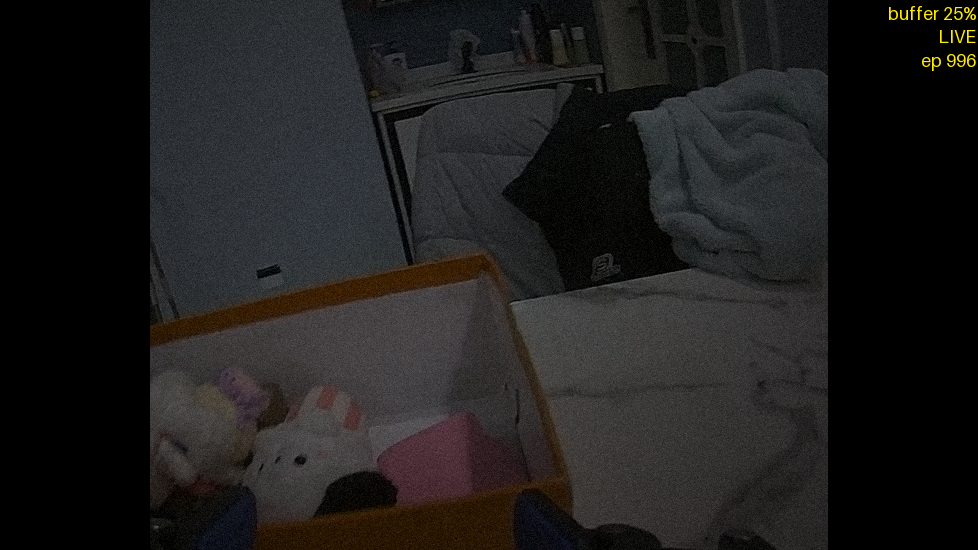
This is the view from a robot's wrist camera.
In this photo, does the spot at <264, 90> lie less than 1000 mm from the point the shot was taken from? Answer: No
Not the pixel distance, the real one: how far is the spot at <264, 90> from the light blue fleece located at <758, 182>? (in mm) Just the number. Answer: 1501
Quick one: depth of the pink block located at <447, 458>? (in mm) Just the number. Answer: 322
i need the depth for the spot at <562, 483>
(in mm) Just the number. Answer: 180
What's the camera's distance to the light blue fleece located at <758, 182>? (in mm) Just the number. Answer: 525
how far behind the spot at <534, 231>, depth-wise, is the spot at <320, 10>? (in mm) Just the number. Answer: 692
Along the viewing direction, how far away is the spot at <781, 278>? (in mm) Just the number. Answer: 505
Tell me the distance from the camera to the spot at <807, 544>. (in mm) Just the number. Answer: 256
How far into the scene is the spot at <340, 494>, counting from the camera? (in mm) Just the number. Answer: 264
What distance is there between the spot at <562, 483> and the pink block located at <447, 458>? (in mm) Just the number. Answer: 155
